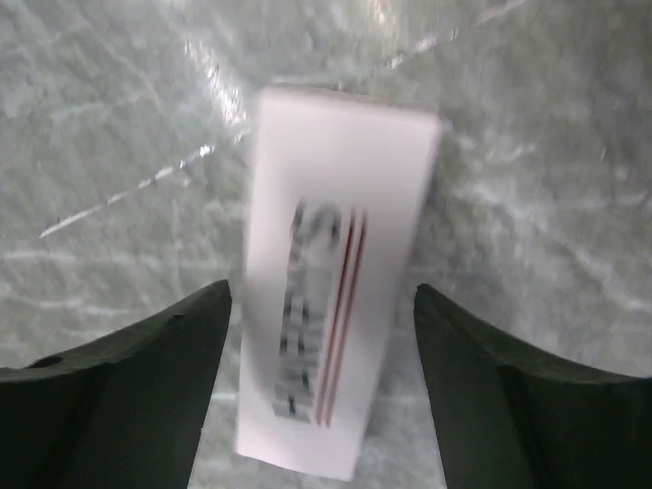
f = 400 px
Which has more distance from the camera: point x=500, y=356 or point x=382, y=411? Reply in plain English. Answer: Given point x=382, y=411 and point x=500, y=356, the farther one from the lens is point x=382, y=411.
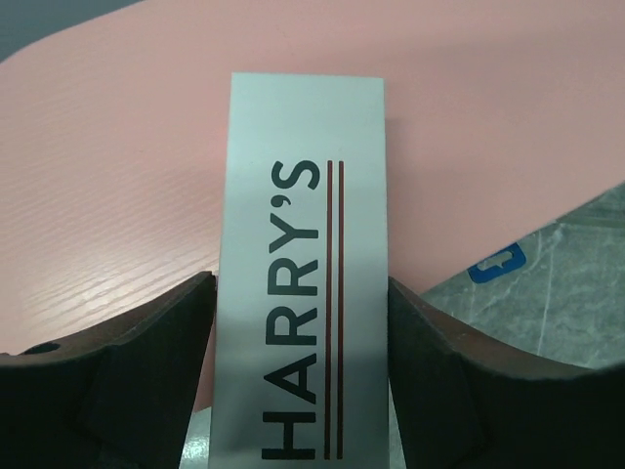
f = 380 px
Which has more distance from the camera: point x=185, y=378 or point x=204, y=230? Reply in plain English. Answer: Given point x=204, y=230 and point x=185, y=378, the farther one from the lens is point x=204, y=230.
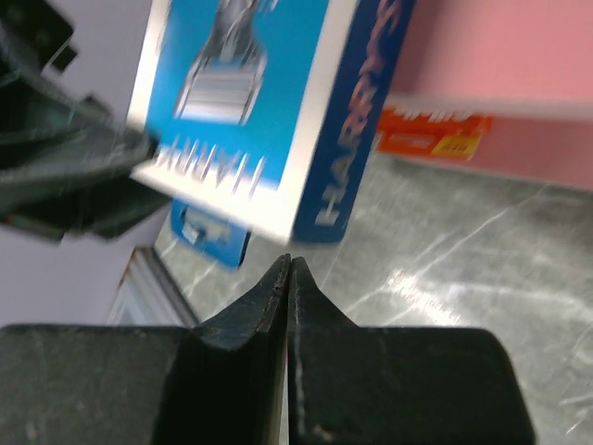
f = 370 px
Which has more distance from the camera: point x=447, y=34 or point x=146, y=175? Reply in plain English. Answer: Given point x=146, y=175 and point x=447, y=34, the farther one from the lens is point x=146, y=175.
